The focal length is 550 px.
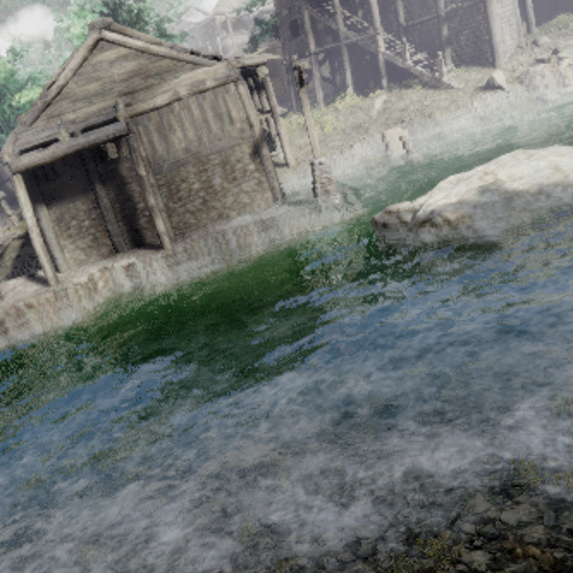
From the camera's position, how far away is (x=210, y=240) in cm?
2085

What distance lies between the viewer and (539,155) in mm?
16764

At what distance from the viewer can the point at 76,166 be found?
849 inches

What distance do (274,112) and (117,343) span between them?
15.8 meters

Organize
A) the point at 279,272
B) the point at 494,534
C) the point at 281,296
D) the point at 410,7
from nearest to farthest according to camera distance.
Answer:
1. the point at 494,534
2. the point at 281,296
3. the point at 279,272
4. the point at 410,7

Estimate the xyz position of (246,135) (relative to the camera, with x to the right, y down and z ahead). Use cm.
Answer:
(-176, -626, 2286)

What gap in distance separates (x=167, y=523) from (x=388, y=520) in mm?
3294

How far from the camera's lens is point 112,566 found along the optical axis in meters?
7.31

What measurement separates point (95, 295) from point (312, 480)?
15615 millimetres

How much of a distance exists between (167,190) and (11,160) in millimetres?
6290

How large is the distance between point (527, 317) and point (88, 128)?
17.3m

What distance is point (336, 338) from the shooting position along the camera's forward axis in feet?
43.2

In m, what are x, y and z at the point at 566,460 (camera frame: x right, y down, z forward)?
(3.27, 2.08, 7.08)

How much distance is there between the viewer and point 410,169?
79.5ft

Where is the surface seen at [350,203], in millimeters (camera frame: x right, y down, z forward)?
(2283, -3159, 21720)

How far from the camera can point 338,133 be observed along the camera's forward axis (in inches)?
1221

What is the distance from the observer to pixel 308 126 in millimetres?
21284

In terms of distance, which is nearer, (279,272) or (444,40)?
(279,272)

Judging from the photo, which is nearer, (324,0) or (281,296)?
(281,296)

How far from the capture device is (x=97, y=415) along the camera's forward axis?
12881mm

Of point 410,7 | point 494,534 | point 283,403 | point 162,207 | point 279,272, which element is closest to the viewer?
point 494,534

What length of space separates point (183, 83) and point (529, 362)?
1711cm
